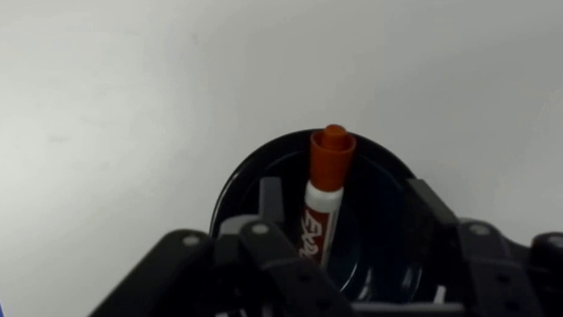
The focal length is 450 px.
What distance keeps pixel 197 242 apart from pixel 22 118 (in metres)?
0.219

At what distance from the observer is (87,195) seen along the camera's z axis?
0.898 ft

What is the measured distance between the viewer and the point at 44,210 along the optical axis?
0.268 m

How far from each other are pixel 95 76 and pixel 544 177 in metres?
0.312

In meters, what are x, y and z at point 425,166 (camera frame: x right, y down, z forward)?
(0.097, 0.005, 0.309)

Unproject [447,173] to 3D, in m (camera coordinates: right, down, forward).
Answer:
(0.112, 0.010, 0.310)

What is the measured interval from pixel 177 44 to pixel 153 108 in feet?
0.153

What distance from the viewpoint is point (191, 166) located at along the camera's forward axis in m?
0.286

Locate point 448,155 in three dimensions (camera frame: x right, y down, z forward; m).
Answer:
(0.114, -0.002, 0.313)

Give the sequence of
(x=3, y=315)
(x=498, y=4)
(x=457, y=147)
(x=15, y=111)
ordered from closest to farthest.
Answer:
1. (x=3, y=315)
2. (x=15, y=111)
3. (x=457, y=147)
4. (x=498, y=4)

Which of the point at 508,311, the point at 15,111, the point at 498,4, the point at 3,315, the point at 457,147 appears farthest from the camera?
the point at 498,4

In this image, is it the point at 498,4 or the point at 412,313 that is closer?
the point at 412,313

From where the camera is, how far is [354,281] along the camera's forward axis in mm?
250

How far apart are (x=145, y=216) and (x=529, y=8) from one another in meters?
0.313

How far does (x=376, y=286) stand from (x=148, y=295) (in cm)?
16.0

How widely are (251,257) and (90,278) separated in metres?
0.194

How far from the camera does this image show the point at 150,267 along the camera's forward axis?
0.346 feet

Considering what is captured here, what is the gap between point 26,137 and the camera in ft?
0.899

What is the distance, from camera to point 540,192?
0.318 m

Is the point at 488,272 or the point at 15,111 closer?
the point at 488,272

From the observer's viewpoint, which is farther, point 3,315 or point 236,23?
point 236,23

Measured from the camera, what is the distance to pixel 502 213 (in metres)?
0.311

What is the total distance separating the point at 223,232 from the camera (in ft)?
0.437
